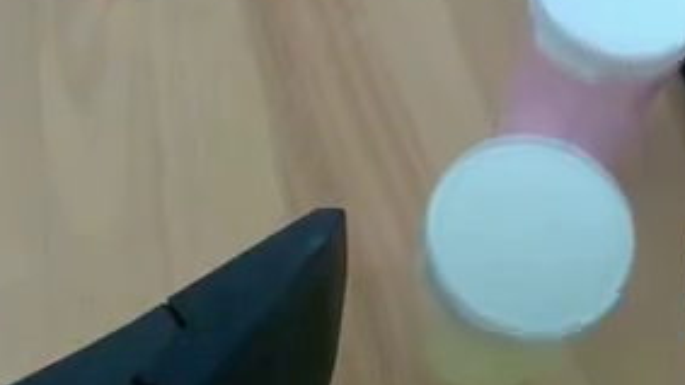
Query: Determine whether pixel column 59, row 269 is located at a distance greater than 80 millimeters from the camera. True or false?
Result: True
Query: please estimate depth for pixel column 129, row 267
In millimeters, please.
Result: 163 millimeters
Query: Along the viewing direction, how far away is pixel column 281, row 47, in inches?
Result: 7.2 inches
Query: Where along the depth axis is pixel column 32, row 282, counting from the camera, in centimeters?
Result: 16.3 centimeters
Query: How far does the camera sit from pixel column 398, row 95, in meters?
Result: 0.177 meters
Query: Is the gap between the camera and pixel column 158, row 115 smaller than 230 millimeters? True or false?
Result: True
